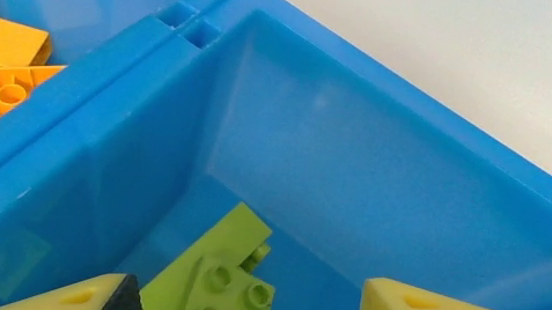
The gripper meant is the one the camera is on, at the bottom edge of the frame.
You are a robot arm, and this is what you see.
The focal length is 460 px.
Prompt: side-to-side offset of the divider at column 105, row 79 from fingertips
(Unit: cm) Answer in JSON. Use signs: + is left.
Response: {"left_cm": 3.9}

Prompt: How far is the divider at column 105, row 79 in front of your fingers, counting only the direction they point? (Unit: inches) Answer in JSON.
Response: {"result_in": 2.0}

